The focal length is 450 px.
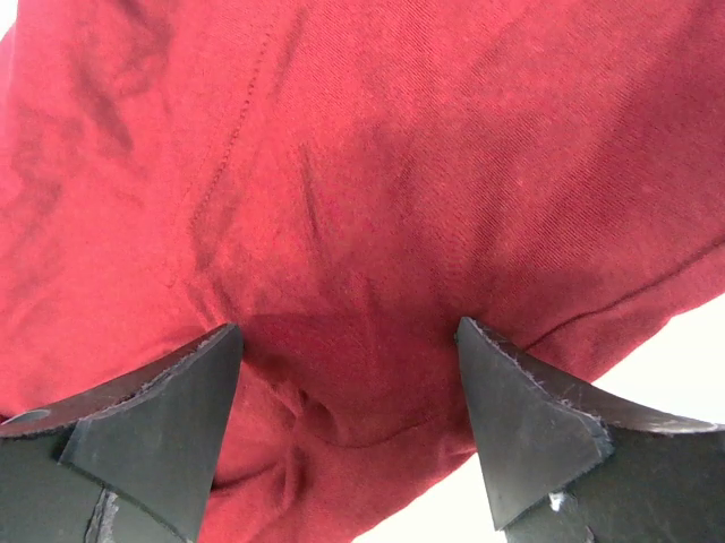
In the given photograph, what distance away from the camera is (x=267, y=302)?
0.15 metres

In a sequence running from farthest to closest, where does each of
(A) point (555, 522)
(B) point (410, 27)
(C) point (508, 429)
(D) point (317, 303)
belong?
1. (D) point (317, 303)
2. (B) point (410, 27)
3. (C) point (508, 429)
4. (A) point (555, 522)

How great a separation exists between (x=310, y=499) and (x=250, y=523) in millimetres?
31

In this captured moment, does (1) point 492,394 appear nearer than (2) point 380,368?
Yes

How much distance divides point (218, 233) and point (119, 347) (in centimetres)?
7.0

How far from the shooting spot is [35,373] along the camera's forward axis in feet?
0.64

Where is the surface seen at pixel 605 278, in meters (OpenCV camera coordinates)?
(0.068, 0.001, 0.126)

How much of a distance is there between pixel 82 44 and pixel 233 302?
0.10 meters

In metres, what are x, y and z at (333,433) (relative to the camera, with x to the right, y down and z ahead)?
(-0.011, 0.057, 0.160)

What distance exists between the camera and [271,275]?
146mm

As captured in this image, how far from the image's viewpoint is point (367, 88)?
0.422 ft

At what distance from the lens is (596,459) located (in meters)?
0.06

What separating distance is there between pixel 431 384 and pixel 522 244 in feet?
0.18

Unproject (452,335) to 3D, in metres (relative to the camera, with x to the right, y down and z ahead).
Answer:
(0.029, 0.020, 0.146)

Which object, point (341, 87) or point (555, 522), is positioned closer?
point (555, 522)

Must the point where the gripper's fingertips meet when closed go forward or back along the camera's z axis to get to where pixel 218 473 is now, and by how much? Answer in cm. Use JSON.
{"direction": "forward", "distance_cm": 2.9}

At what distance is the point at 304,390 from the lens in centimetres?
15.6

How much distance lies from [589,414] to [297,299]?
3.80 inches

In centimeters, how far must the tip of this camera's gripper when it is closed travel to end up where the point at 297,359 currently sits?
2.0

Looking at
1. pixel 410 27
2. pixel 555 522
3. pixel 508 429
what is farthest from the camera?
pixel 410 27

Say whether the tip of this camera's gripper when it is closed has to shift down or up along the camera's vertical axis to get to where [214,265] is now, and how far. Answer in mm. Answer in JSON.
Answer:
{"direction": "up", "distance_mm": 22}

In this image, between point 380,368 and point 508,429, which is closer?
point 508,429

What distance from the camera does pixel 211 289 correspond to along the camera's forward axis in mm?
154

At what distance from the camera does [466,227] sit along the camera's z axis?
0.13m

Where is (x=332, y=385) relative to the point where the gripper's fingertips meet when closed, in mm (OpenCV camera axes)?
(-6, 18, 1)

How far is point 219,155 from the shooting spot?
5.73 inches

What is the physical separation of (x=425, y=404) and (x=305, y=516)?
0.212 feet
